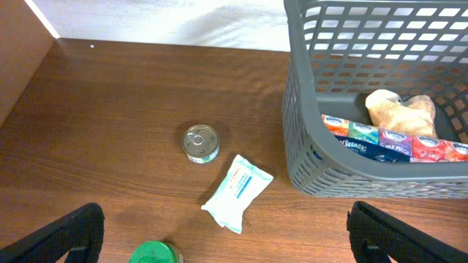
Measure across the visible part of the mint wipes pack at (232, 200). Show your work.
True span ≈ 12.7 cm
Edges: (218, 223), (255, 166)
Apparent span = sqrt((255 - 218)^2 + (223 - 166)^2) = 68 px
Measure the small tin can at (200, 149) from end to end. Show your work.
True span ≈ 8.1 cm
Edges: (200, 124), (200, 163)
Apparent span = 163 - 124 = 39 px
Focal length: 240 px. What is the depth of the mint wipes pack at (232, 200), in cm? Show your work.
Distance = focal length * true span / apparent span = 240 * 12.7 / 68 = 44.8 cm
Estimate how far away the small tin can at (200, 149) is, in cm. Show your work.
Distance = focal length * true span / apparent span = 240 * 8.1 / 39 = 49.8 cm
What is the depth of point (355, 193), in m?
0.399
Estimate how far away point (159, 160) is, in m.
0.497
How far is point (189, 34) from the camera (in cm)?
63.0
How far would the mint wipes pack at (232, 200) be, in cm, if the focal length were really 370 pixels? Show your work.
Distance = focal length * true span / apparent span = 370 * 12.7 / 68 = 69.1 cm
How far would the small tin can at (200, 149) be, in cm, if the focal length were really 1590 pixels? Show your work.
Distance = focal length * true span / apparent span = 1590 * 8.1 / 39 = 330.2 cm
